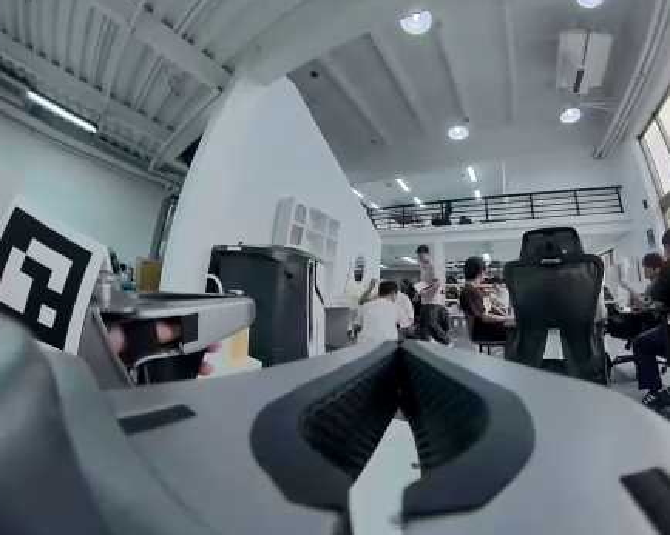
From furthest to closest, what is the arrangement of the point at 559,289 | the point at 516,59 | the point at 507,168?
the point at 507,168, the point at 516,59, the point at 559,289

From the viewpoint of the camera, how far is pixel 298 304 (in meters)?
1.50

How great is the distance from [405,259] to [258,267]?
6149mm

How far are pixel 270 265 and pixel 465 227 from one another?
5.40m

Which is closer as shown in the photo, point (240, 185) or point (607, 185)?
point (240, 185)

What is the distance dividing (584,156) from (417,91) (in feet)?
16.18

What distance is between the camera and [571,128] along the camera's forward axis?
3307 mm

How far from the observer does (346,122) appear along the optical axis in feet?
20.54

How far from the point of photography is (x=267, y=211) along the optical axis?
2771mm

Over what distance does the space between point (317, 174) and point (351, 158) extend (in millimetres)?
4542

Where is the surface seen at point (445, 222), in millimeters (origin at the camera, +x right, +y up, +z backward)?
(3078, 1219, -5955)

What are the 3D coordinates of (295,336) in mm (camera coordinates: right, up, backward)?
(-247, -424, -1473)

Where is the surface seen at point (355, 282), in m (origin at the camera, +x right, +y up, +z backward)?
(0.367, -0.283, -4.249)

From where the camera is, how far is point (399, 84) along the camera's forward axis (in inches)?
172.71

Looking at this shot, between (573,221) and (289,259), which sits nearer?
(289,259)

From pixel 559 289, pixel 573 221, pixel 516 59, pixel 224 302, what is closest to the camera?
pixel 224 302

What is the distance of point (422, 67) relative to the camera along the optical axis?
3893mm

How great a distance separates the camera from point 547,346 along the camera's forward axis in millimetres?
814

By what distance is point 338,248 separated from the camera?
12.559 ft

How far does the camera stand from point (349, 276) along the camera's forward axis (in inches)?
160.83

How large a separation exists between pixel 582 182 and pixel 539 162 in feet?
4.27

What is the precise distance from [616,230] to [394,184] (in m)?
6.57
